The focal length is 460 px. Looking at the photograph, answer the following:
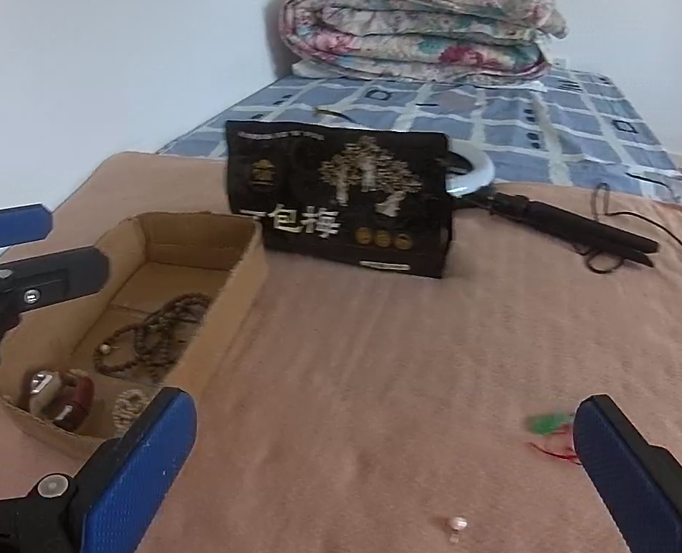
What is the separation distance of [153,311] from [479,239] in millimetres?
355

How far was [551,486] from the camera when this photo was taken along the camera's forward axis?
25.8cm

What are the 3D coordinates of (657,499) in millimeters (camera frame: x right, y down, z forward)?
(57, 42, 62)

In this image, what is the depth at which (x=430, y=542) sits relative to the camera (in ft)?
0.793

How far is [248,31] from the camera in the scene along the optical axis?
3.442ft

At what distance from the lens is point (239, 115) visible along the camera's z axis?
38.74 inches

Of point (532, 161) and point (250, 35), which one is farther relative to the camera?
point (250, 35)

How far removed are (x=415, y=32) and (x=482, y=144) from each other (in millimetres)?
505

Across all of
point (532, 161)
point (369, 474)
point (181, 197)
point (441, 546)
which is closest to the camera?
point (441, 546)

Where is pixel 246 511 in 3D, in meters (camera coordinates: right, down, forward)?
(-0.064, 0.153, 0.267)

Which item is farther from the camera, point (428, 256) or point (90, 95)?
point (90, 95)

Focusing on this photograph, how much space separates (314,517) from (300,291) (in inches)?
8.96

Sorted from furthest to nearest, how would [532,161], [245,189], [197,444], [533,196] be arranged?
[532,161], [533,196], [245,189], [197,444]

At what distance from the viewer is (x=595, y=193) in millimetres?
557

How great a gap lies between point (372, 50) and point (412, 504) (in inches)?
43.85

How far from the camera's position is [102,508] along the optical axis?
67 millimetres

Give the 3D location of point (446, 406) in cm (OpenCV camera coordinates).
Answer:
(7.7, 9.7, 32.3)

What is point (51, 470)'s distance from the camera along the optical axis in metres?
0.286

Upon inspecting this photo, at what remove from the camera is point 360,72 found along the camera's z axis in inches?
44.95

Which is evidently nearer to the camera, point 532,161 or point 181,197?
point 181,197

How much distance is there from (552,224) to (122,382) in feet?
1.558

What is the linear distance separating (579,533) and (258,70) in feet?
4.038

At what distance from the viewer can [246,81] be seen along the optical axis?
43.47 inches
